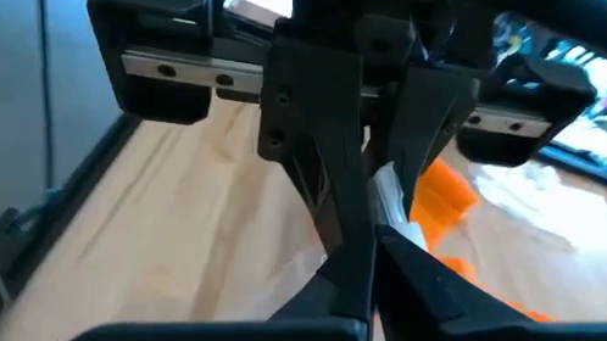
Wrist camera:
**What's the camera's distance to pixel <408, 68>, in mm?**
About 129 mm

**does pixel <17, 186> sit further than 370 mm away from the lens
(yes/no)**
No

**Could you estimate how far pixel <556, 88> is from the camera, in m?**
About 0.139 m

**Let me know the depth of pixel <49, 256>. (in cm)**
About 26.8 cm

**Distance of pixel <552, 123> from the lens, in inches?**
About 5.9 in

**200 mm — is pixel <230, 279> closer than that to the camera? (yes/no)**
No

